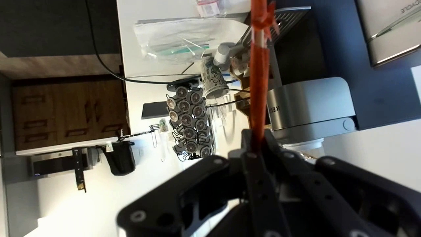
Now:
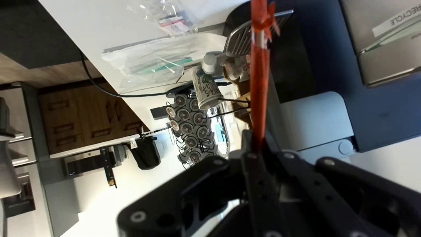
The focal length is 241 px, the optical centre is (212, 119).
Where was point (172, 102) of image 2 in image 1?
[172, 95]
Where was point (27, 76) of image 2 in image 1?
[4, 65]
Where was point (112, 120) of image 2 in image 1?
[90, 120]
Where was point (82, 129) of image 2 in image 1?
[56, 126]
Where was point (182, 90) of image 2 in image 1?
[185, 83]
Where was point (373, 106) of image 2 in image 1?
[372, 93]
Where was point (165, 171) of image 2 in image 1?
[140, 178]
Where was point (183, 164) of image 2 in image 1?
[178, 155]
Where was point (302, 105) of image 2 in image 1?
[315, 85]
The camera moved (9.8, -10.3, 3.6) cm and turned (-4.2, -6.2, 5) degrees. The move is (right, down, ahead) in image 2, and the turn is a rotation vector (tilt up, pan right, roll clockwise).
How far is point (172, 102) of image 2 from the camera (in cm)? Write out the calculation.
Same point in image 1: (172, 95)
Lens distortion: small
Corrected for the turn = (172, 95) rotated by (4.2, 6.2, -5) degrees = (195, 80)
Parallax in x = 195 - 172 = 23 px
Pixels from centre = 195 - 212 = -17 px
Depth = (focal length * move right - pixels from centre * move ahead) / parallax = (241 * 9.8 - (-17) * 3.6) / 23 = (2361.8 - (-61.2)) / 23 = 2423 / 23 = 105.3 cm
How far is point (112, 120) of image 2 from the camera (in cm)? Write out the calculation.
Same point in image 1: (90, 120)
Lens distortion: small
Corrected for the turn = (90, 120) rotated by (4.2, 6.2, -5) degrees = (121, 112)
Parallax in x = 121 - 112 = 9 px, too small to triangulate
Depth by eye ≈ 307.9 cm
